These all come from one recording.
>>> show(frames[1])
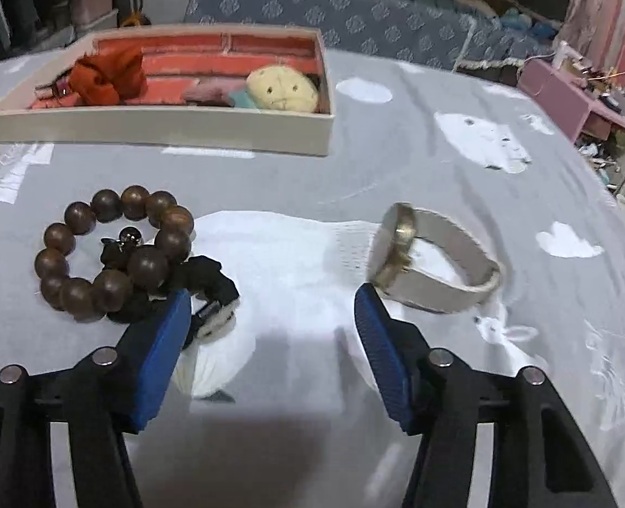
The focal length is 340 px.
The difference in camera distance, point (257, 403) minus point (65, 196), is -5.4 cm.
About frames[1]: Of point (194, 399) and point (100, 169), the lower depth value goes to point (194, 399).
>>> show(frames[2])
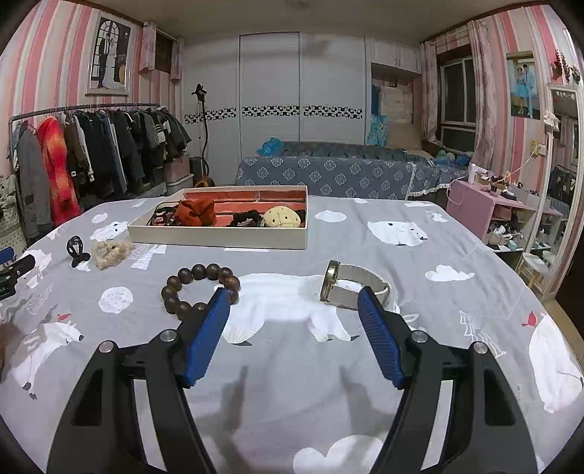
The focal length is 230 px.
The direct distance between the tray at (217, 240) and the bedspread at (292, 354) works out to 22.3 cm.
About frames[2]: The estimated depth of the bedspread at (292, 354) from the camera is 17.7 cm.
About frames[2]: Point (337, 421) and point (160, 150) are 254.9 cm apart.
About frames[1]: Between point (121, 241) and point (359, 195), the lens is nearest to point (121, 241).
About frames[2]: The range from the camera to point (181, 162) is 274.8 cm.
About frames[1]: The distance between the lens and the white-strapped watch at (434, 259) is 19.3 cm.
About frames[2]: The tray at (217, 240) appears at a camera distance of 34.4 cm.
